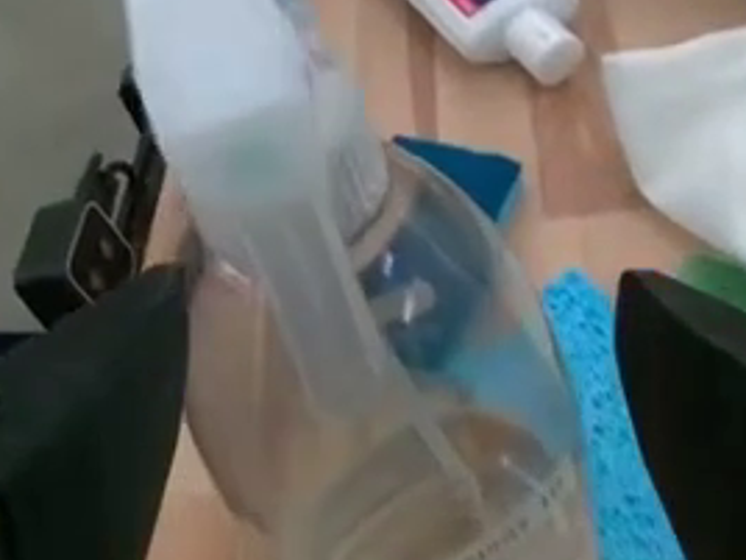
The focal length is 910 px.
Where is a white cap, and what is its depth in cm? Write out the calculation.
Position in the image: (546, 48)
Endpoints: (514, 17), (569, 72)
Span in pixels = sqrt((569 - 514)**2 + (72 - 17)**2) = 78 px
Actual span ~ 3.8 cm
Distance = focal length * actual span / span in pixels = 910 * 3.8 / 78 = 44.3 cm
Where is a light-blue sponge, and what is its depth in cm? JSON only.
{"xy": [638, 547], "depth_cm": 26.5}
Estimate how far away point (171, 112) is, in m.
0.085
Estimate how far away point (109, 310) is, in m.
0.091
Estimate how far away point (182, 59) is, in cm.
8.6
